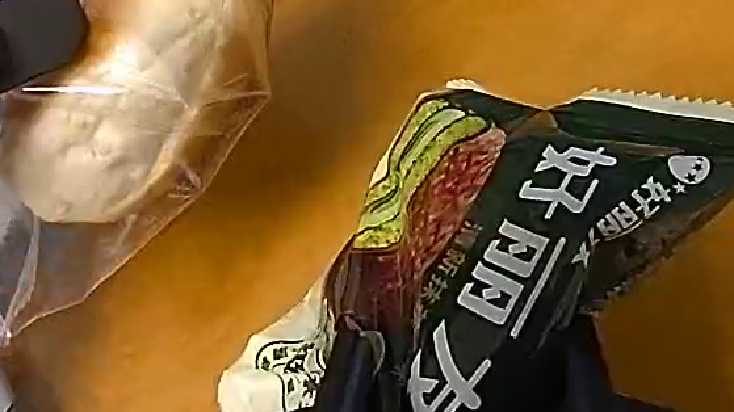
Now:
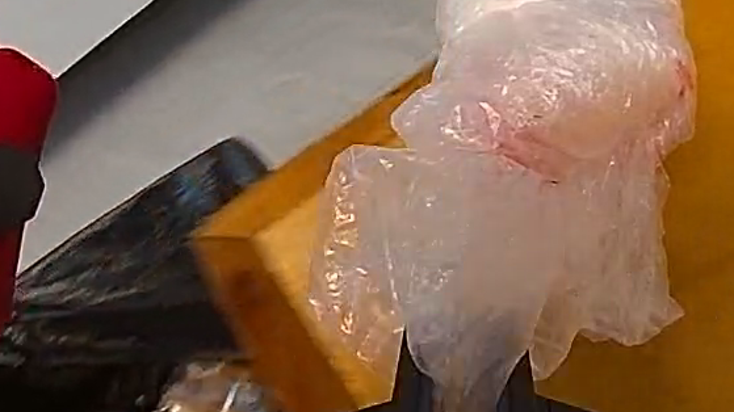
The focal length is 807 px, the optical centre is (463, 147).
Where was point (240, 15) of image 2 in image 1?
hidden
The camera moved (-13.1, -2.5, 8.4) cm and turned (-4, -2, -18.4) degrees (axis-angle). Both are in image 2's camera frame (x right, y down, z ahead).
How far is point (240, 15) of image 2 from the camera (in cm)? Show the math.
Same point in image 1: hidden, so can't triangulate
Depth: about 107.1 cm
